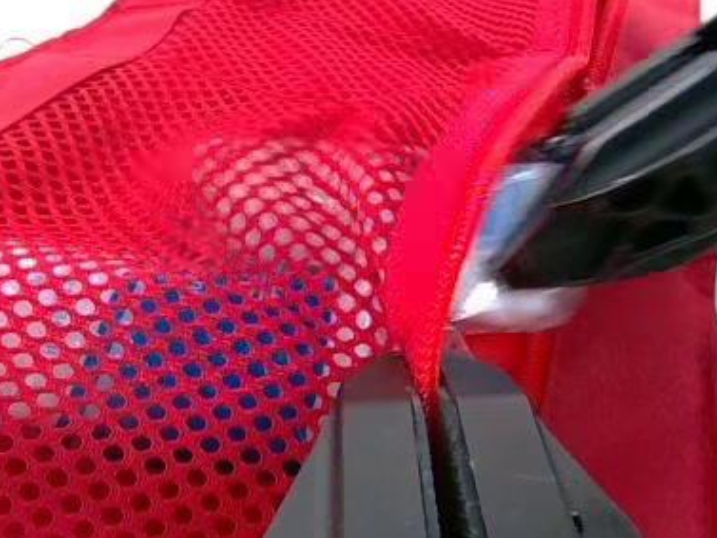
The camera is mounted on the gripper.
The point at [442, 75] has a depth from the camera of eighteen centimetres.
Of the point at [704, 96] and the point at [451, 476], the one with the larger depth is the point at [704, 96].
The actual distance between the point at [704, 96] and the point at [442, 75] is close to eight centimetres.
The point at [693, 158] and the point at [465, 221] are four centimetres apart.
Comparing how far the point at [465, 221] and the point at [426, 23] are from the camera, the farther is the point at [426, 23].
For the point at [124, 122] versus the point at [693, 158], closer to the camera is the point at [693, 158].
